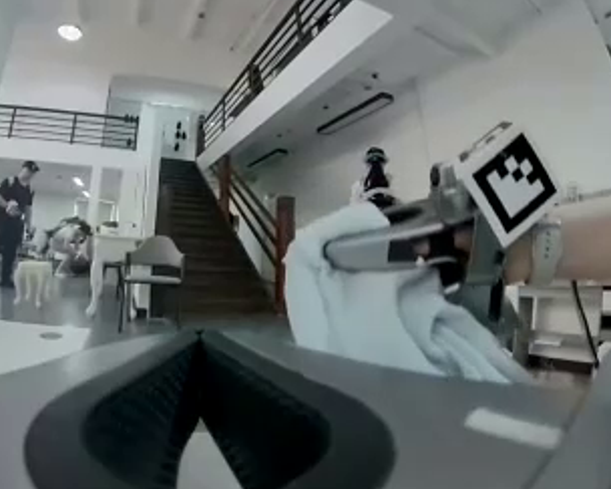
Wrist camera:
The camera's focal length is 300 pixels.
[request] I'm trying to tell which is farther from the camera, the spot at (429, 274) or the spot at (71, 19).
A. the spot at (429, 274)
B. the spot at (71, 19)
[reply] B
[request] Who's farther from the camera here, the spot at (475, 131) or the spot at (35, 19)?
A. the spot at (35, 19)
B. the spot at (475, 131)
[reply] A
[request] Does the spot at (304, 31) fall at a range of less than 200 cm from the camera?
A. No
B. Yes
[reply] A
[request] Estimate the distance between the camera and the spot at (396, 145).
A. 632 cm
B. 356 cm
C. 200 cm
[reply] B
